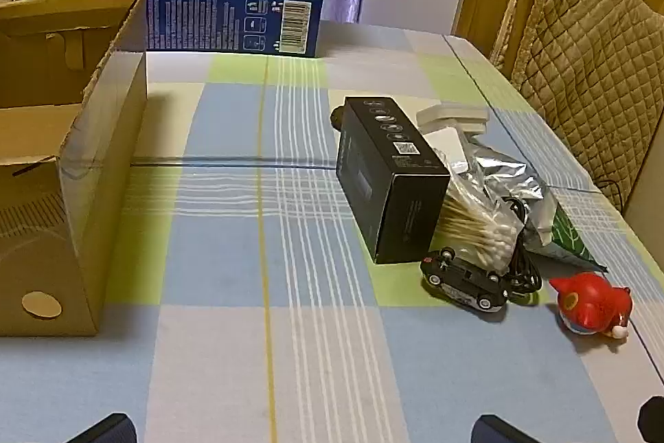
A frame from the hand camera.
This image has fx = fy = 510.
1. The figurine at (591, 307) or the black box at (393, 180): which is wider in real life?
The black box.
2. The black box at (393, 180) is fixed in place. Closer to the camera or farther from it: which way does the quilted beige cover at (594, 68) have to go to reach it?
Closer.
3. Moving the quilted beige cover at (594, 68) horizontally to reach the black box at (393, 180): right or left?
Left.
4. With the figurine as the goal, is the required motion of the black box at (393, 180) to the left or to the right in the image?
Right.
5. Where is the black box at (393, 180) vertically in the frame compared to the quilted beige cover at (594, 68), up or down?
Down.
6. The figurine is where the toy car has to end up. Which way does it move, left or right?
Right.
